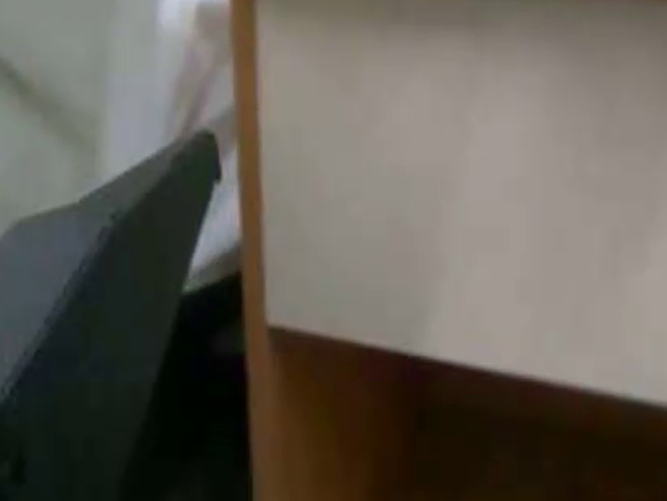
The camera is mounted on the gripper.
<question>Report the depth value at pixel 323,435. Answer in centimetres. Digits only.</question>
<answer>51</answer>
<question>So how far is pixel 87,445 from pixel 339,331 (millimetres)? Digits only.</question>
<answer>317</answer>
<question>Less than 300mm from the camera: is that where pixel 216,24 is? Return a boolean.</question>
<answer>False</answer>
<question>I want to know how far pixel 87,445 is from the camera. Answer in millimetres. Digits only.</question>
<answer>97</answer>
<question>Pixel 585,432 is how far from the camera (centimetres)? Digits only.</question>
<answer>68</answer>
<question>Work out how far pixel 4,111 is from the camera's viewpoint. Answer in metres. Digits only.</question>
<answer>0.26</answer>
